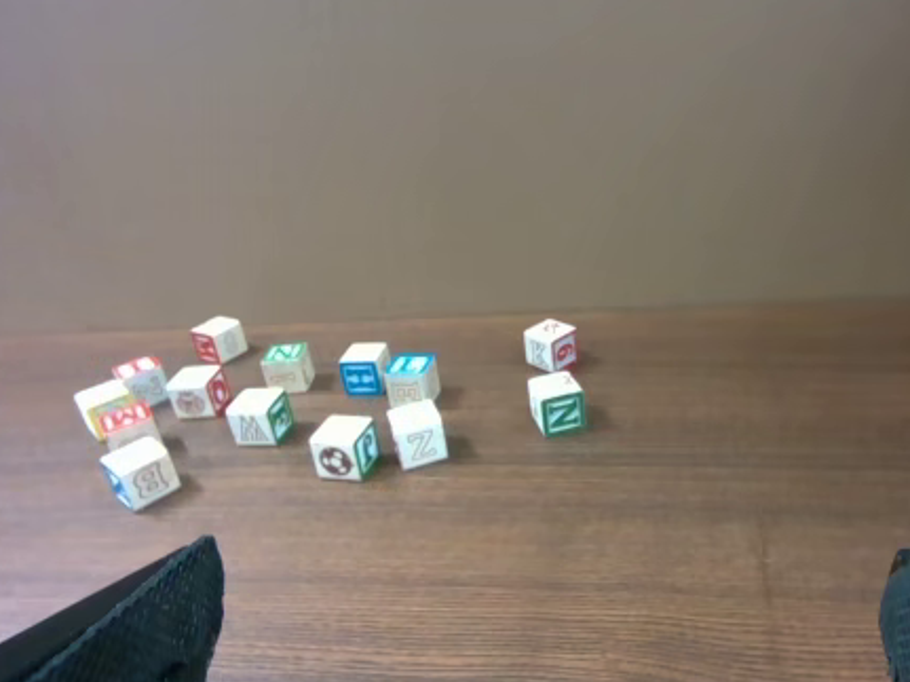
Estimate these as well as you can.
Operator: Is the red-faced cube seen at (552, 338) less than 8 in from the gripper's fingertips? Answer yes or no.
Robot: no
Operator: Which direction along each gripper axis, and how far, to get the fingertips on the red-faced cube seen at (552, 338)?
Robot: left 0.1 in, then down 6.0 in, then forward 15.8 in
